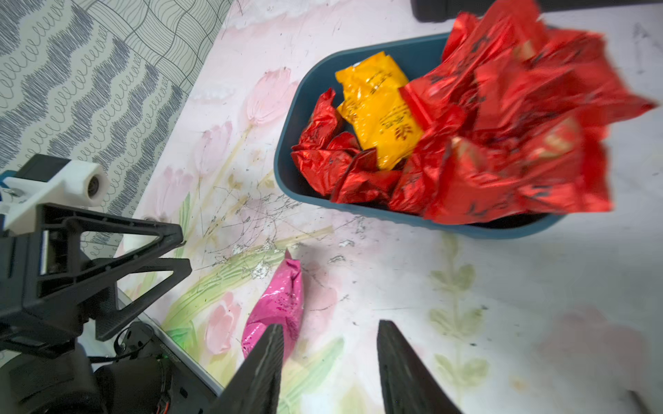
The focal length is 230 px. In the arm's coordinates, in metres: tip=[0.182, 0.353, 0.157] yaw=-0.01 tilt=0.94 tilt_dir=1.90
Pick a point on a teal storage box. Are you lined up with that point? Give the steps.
Teal storage box: at (285, 144)
Spot straight below the gripper: (393, 321)
Error right in the picture ~ -0.087 m
Error up in the picture ~ 0.164 m
Picture right, in the arm's axes = (cos(yaw), sin(yaw)) = (cos(-0.01), sin(-0.01)) = (1.000, -0.010)
Picture up, in the arm's axes = (-sin(yaw), cos(yaw)) = (0.010, 1.000)
Move = error right * picture right + error up * picture up = -0.087 * (1.000, -0.010) + 0.164 * (0.010, 1.000) = (-0.085, 0.165) m
Goal = tip + move = (0.182, 0.353) + (-0.085, 0.165) = (0.097, 0.518) m
Distance to move = sqrt((-0.085)**2 + 0.165**2) = 0.186 m
Lined up (within 0.02 m)? 0.186 >= 0.02, so no
